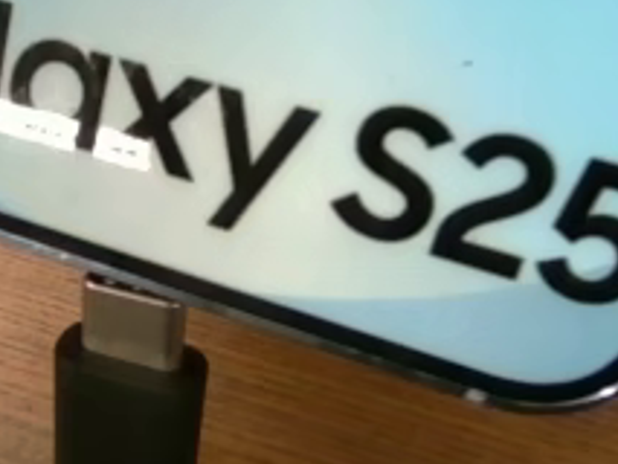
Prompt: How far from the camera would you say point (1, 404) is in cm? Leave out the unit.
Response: 29.4

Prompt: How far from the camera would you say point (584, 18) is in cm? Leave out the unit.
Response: 6.0

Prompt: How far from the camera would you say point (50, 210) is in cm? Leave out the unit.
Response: 6.8

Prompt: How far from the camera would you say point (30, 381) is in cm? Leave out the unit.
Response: 29.5

